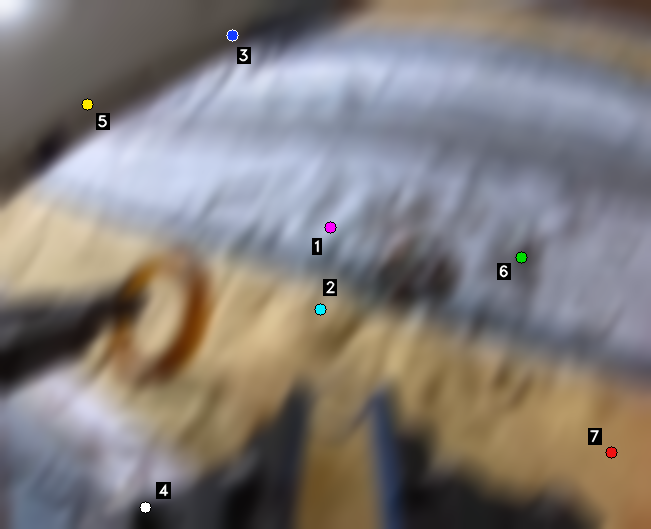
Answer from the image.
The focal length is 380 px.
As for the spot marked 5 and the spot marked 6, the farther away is the spot marked 5.
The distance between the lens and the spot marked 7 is 151 mm.
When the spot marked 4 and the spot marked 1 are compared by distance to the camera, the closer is the spot marked 4.
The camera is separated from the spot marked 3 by 1700 mm.
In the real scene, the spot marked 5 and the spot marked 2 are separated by 1510 mm, point to point.
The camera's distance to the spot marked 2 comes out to 270 mm.
